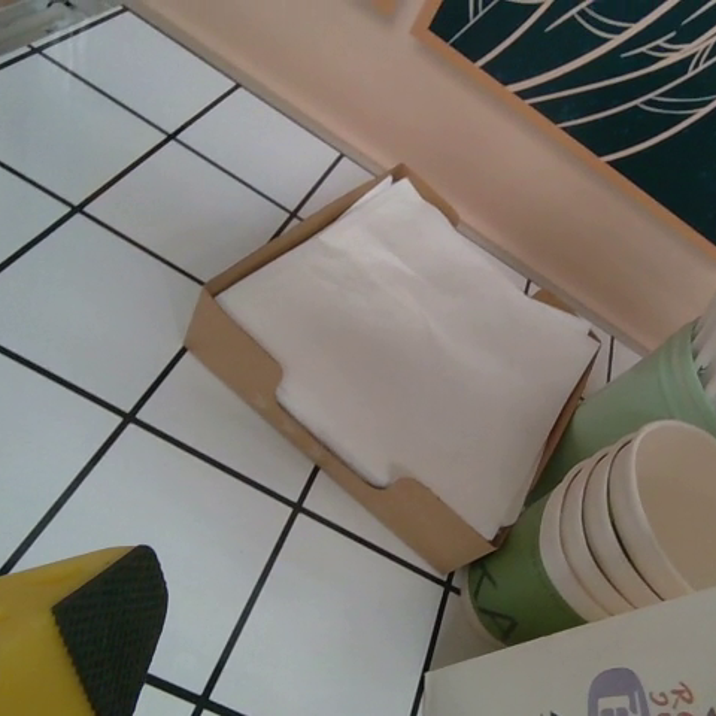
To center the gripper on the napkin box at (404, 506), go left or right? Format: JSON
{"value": "left"}
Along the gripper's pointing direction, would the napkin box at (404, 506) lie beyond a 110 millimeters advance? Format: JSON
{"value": true}
